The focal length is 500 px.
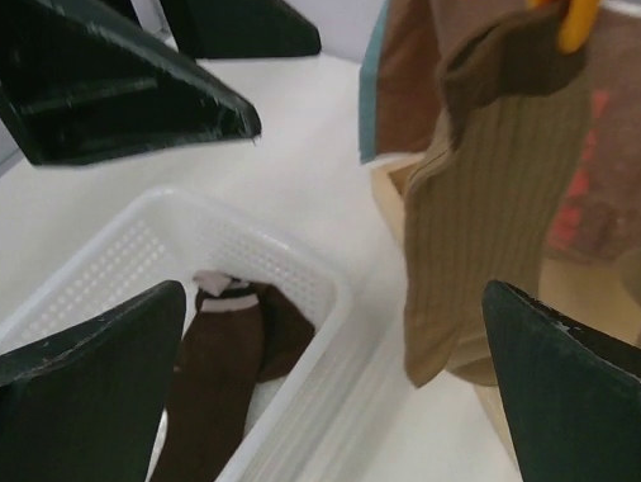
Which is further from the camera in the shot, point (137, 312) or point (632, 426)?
point (137, 312)

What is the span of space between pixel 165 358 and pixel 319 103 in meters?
0.646

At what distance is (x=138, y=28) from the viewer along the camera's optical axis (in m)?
0.159

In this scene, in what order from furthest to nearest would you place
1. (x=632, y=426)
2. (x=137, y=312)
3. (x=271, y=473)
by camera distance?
1. (x=271, y=473)
2. (x=137, y=312)
3. (x=632, y=426)

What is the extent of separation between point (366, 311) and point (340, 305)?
4.40 inches

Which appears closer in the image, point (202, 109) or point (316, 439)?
point (202, 109)

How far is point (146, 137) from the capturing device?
0.589 ft

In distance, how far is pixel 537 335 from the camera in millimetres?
108

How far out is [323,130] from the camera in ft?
2.301

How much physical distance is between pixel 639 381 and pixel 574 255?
29.8cm

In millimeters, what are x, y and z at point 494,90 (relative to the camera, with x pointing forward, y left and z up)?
(143, -52, 45)

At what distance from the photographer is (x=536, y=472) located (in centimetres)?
10.9

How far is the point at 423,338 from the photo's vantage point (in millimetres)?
242

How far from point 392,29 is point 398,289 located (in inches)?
11.50

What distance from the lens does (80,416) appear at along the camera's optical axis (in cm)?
9.2

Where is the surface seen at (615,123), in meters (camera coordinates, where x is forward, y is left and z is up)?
(0.319, -0.198, 0.079)

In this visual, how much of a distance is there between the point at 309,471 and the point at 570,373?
41.0 centimetres

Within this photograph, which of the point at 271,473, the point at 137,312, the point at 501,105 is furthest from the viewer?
the point at 271,473

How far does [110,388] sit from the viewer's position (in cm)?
10.4

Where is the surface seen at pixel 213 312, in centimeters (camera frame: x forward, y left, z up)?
(53.0, 11.2, -7.5)

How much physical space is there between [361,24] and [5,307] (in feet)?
1.963

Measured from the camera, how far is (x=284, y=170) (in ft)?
2.189

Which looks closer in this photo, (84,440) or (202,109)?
(84,440)
